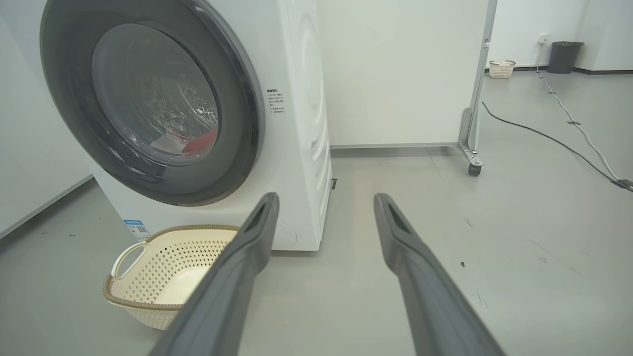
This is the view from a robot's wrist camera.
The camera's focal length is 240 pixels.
i need the depth for the bin located at (564, 57)
No need to be exact. Tell me briefly. Answer: It's roughly 216cm from the lens.
How far into the scene is pixel (87, 203), counting from the camera? No need to be exact. Tell me briefly. Answer: 115cm from the camera.
depth from camera for the small basket located at (502, 68)
No need to be exact. Tell me briefly. Answer: Close to 225cm.
What's the camera depth reading for pixel (391, 100)? No need to be exact. Tell me briefly. Answer: Around 102cm.
